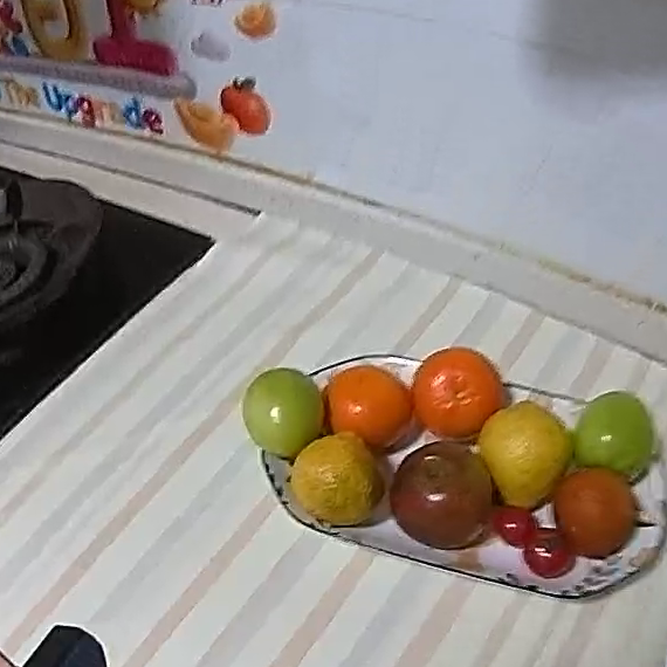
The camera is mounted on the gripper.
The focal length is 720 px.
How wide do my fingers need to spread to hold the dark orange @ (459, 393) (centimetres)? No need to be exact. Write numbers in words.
Six centimetres.

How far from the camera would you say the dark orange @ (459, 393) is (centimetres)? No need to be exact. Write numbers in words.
Forty-seven centimetres.

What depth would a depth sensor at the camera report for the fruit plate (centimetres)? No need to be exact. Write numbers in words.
Forty-four centimetres.

